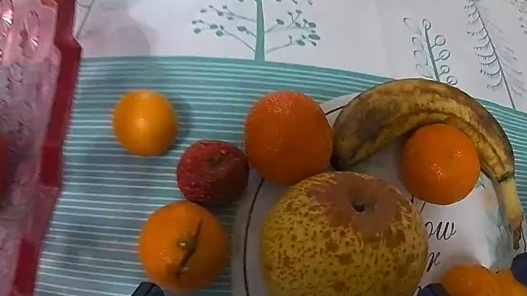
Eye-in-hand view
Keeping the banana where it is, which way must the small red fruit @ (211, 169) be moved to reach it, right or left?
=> right
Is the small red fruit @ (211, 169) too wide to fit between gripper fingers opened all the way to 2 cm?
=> Yes.
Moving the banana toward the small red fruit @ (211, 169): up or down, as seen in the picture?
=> down
